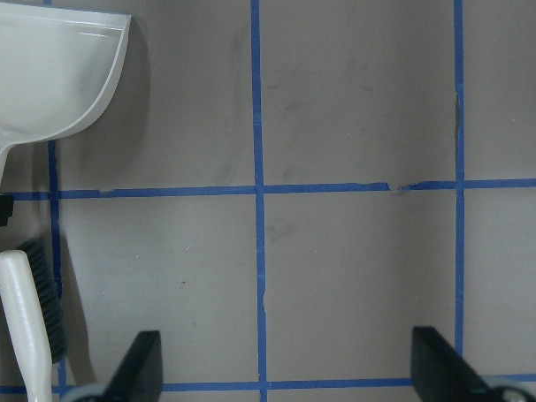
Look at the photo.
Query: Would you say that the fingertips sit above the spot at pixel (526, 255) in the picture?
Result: no
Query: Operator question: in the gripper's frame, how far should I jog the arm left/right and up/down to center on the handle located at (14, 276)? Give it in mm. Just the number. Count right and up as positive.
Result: (-268, -60)
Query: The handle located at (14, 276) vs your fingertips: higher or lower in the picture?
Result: higher
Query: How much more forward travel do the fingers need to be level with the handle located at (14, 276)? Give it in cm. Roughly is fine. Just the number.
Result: 26
